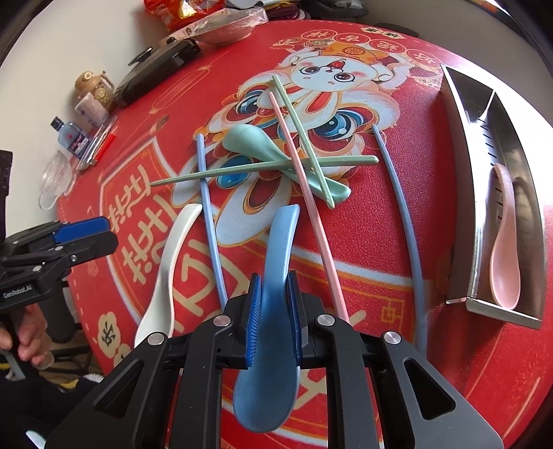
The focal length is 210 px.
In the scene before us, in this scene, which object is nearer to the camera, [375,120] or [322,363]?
[322,363]

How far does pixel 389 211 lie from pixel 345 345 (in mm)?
112

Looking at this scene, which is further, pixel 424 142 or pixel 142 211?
pixel 142 211

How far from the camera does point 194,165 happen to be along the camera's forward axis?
21.0 cm

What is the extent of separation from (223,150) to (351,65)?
221 millimetres

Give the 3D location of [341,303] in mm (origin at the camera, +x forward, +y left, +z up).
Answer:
(118, -41, -44)

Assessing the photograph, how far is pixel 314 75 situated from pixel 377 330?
0.945 feet

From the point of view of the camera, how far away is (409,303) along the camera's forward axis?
4.45 inches

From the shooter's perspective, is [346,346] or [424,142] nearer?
[346,346]

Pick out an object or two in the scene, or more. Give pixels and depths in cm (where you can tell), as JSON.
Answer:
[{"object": "pink spoon", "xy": [506, 256]}, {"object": "red mat", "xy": [363, 249], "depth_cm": 13.5}, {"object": "blue spoon", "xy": [277, 294], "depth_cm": 11.1}]

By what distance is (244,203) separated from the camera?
0.571ft

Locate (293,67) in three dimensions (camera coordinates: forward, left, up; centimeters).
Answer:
(24.4, -3.0, 23.4)

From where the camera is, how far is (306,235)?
0.492ft

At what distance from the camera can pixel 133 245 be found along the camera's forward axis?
0.638ft

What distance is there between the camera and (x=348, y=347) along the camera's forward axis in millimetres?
60

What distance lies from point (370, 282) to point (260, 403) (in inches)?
3.91

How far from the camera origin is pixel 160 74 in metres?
0.36

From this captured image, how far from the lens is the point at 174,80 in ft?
1.17
